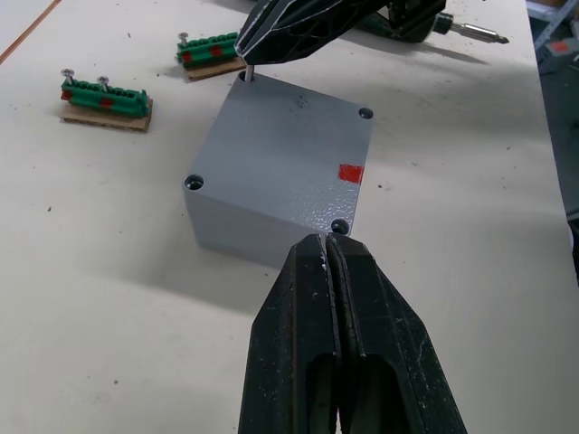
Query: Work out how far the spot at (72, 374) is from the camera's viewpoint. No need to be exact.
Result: Maybe 16 cm.
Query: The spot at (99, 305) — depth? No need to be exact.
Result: Approximately 17 cm.
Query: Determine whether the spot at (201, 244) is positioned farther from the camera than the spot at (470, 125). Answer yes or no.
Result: No
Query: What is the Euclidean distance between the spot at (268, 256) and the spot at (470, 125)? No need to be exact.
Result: Somewhere around 19 cm.
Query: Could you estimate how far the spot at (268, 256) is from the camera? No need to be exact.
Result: The camera is 18 cm from the spot at (268, 256).
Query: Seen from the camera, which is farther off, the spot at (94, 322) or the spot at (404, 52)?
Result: I'd go with the spot at (404, 52).
